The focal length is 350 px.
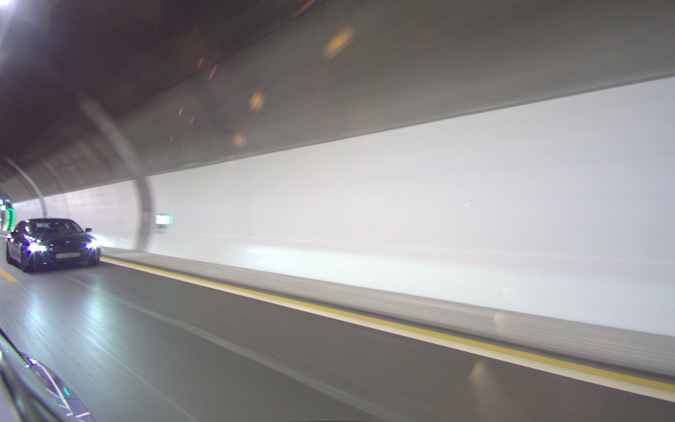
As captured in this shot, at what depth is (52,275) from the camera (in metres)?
9.37

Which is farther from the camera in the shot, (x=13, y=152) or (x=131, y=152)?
(x=13, y=152)

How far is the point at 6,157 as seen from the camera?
2519 centimetres

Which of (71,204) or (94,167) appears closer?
(94,167)

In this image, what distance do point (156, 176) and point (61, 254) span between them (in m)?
3.97

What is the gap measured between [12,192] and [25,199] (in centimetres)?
374

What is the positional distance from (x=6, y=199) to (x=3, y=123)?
1046 inches

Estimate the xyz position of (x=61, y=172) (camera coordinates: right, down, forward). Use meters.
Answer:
(-16.24, -2.16, 21.01)

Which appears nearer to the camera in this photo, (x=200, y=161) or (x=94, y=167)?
(x=200, y=161)

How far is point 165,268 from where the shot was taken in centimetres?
1015

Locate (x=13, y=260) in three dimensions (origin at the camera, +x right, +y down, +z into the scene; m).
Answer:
(-9.75, 1.50, 10.74)

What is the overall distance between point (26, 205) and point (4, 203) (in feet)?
41.5

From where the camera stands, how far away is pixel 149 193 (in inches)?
562

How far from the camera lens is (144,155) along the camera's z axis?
13307 millimetres

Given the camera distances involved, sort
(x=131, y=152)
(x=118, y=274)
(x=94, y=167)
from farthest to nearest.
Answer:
(x=94, y=167)
(x=131, y=152)
(x=118, y=274)

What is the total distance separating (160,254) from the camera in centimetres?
1323

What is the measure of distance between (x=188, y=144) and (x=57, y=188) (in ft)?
60.1

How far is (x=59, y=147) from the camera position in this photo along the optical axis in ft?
59.4

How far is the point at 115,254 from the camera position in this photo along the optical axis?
561 inches

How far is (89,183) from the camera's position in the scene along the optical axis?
18844mm

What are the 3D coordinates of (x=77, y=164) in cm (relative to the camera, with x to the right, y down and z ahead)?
(-1344, -231, 1849)

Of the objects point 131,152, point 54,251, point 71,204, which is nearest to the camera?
point 54,251

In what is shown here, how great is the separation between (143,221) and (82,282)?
695cm
